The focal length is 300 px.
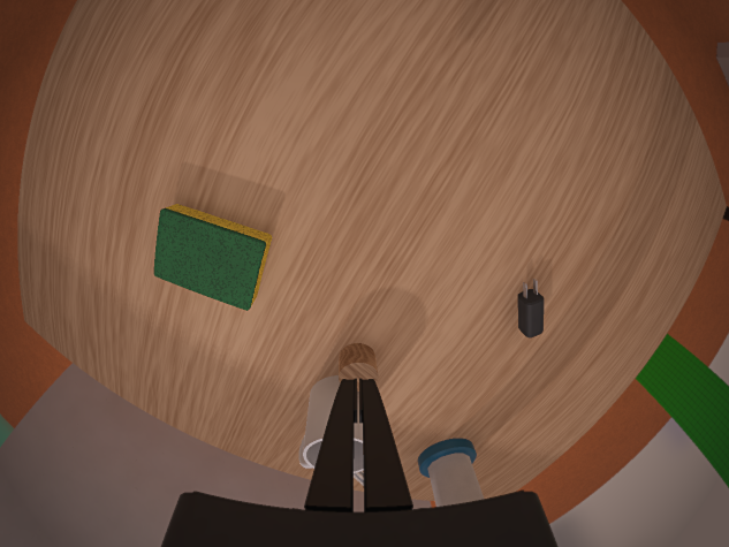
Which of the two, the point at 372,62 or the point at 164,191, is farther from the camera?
the point at 164,191

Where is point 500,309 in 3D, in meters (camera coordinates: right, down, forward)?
(0.145, 0.038, 0.295)

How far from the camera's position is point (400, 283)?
27.6 cm

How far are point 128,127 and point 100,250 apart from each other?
0.140 metres

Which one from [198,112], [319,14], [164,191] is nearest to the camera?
[319,14]

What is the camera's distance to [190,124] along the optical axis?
0.685 feet

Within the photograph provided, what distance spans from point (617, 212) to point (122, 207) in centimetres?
54.6

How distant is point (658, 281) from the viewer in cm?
30.3

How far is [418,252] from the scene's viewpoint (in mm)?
266

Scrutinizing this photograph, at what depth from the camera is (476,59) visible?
201mm

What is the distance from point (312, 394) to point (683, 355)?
1.962m

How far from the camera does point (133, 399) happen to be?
1.066 ft

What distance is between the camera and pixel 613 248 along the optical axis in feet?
0.908

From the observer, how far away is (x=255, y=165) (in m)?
0.228

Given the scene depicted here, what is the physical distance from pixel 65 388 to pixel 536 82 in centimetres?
98.0

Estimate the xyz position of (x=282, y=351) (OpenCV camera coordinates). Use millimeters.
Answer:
(-86, 82, 298)

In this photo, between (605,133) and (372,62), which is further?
(605,133)

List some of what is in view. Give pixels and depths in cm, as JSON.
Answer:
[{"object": "cylinder", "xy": [357, 363], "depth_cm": 26.9}, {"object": "plug", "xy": [530, 311], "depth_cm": 26.7}, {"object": "sponge", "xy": [211, 255], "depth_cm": 22.6}]
